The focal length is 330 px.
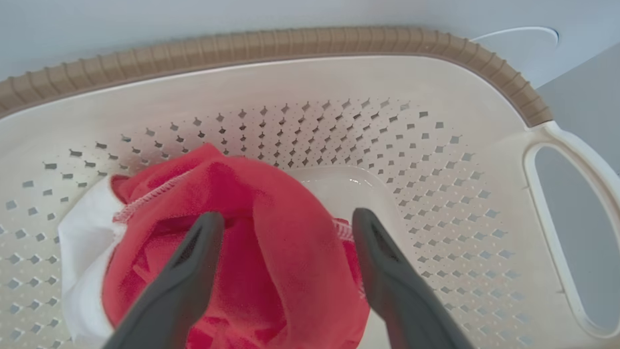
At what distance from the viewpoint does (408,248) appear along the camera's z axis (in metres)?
0.225

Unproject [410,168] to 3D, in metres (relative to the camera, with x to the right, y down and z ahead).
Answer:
(0.064, -0.003, 0.212)

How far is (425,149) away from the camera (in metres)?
0.198

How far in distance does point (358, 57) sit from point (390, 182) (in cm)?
9.2

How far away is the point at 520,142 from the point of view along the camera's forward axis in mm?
154

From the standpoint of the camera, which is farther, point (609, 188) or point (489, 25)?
point (489, 25)

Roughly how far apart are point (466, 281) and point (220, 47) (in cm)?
18.3

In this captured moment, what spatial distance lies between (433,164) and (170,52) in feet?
0.508

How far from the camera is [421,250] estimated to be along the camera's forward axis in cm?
21.4

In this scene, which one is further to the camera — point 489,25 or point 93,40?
point 489,25

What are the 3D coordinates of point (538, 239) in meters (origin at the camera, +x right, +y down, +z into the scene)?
(0.107, 0.031, 0.154)

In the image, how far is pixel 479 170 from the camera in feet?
0.572

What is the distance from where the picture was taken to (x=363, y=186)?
257 millimetres

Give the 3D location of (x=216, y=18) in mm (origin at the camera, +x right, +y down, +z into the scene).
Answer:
(-45, -74, 155)

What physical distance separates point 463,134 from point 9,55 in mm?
226

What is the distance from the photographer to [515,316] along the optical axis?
163 mm

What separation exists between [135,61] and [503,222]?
0.193 metres

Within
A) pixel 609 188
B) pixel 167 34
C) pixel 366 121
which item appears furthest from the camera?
pixel 366 121

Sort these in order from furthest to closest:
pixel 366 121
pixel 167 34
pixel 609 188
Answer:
1. pixel 366 121
2. pixel 167 34
3. pixel 609 188

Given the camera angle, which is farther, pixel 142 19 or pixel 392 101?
pixel 392 101

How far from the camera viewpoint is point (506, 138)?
16.0 centimetres

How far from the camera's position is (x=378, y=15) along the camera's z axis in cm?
18.1

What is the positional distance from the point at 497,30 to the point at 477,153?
11.0cm
